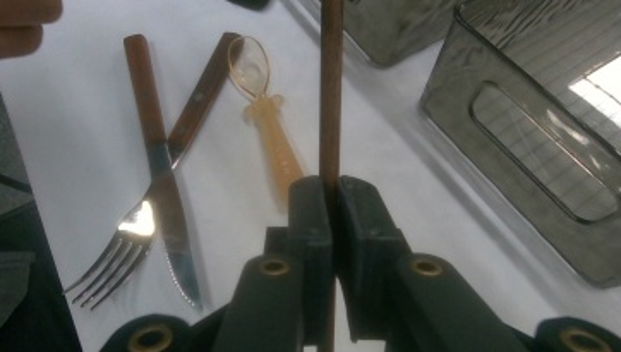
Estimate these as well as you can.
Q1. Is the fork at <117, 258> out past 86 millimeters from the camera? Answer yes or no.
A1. yes

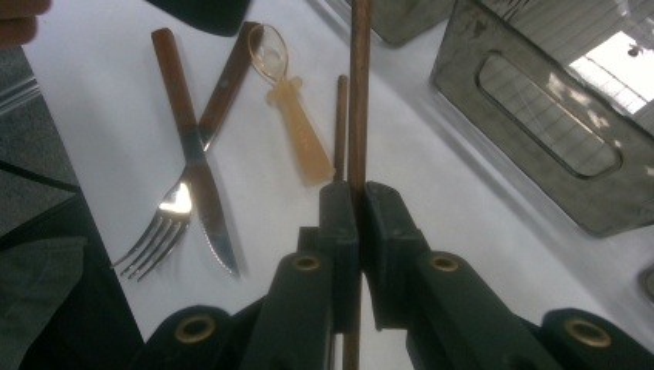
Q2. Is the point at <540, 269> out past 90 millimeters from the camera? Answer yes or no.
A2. yes

